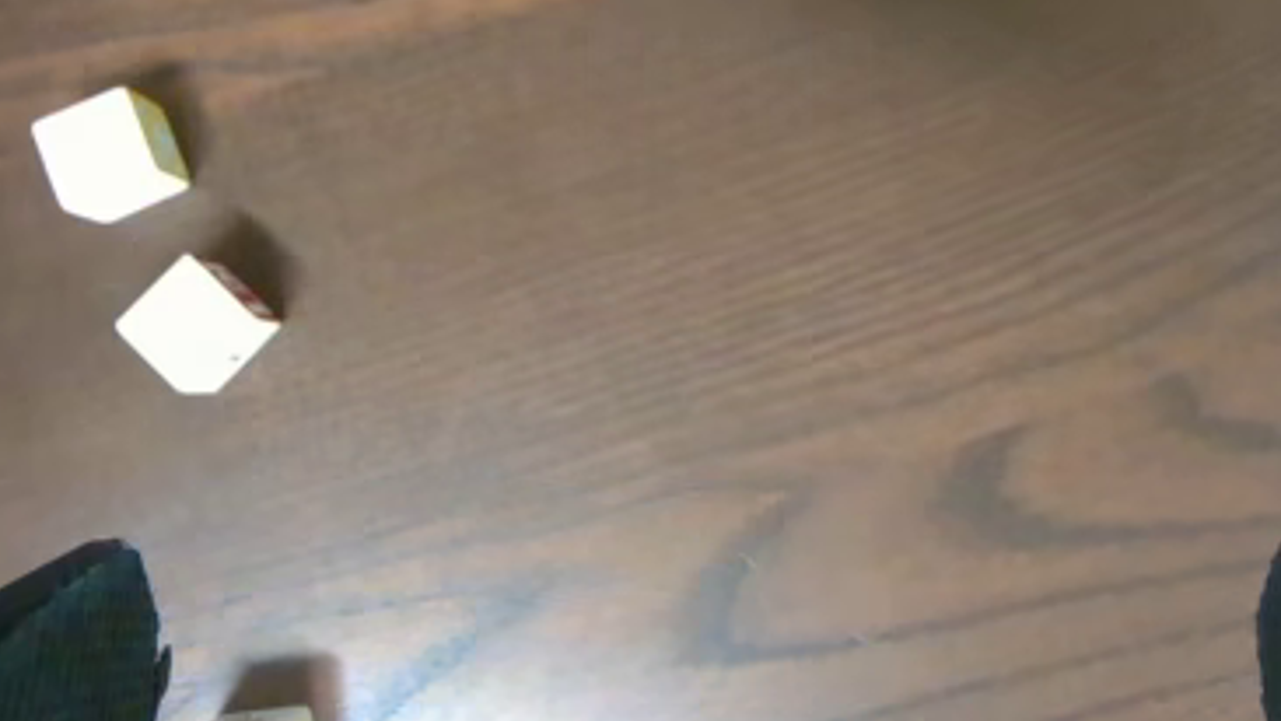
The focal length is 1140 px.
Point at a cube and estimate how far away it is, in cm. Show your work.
Location: (113, 159)
Edges: (88, 102), (134, 212)
Size in the image = √((134 - 88)² + (212 - 102)²) = 119 px
Actual size ≈ 3.6 cm
Distance from the camera = focal length × actual size / size in the image = 1140 × 3.6 / 119 = 34.5 cm
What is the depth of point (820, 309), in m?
0.38
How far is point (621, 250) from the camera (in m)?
0.38
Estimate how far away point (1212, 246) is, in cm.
38.3
